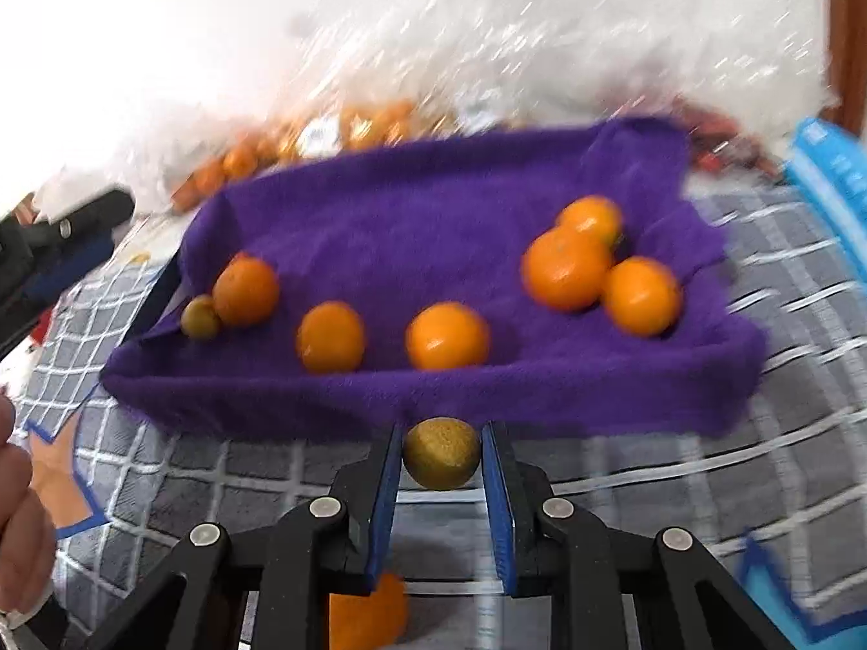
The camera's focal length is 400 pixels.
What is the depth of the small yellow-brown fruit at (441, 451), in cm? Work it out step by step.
True size ~ 2.1 cm
Opposite edges: (441, 417), (441, 489)
Apparent size = 489 - 417 = 72 px
Depth = focal length * true size / apparent size = 400 * 2.1 / 72 = 11.7 cm
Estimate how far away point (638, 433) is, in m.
0.145
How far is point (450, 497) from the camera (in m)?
0.145
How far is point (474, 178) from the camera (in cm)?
27.4
